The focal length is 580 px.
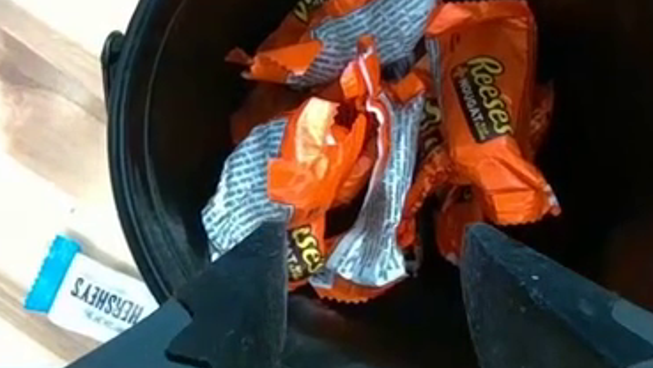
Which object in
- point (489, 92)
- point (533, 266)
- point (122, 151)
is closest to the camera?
point (533, 266)

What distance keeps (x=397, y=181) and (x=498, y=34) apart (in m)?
0.062

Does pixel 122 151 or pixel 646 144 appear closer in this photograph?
pixel 122 151

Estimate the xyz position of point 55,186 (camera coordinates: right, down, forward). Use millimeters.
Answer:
(-117, 1, 251)

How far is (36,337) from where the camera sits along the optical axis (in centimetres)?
26.0

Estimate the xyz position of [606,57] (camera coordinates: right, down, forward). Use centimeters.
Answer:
(8.4, -3.8, 17.0)

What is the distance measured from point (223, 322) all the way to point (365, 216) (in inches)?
4.67

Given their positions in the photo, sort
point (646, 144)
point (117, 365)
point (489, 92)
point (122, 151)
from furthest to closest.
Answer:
point (489, 92) → point (646, 144) → point (122, 151) → point (117, 365)

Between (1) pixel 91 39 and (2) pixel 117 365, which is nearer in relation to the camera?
(2) pixel 117 365

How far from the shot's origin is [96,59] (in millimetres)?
243

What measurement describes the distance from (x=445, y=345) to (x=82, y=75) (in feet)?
0.597

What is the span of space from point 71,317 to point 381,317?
0.134 meters

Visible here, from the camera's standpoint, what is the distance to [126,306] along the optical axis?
24.3cm

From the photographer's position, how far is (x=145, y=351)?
63 millimetres

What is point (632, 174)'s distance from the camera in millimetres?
164

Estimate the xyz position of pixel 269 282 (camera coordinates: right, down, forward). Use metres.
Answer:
(-0.008, 0.014, 0.085)

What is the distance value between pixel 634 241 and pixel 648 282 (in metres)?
0.015

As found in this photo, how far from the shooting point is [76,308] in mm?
244

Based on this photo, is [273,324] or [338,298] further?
[338,298]

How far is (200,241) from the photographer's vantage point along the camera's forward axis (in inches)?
6.34

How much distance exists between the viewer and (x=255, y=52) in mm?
186

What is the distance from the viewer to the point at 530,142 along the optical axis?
0.193 m

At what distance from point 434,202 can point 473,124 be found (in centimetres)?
4.7
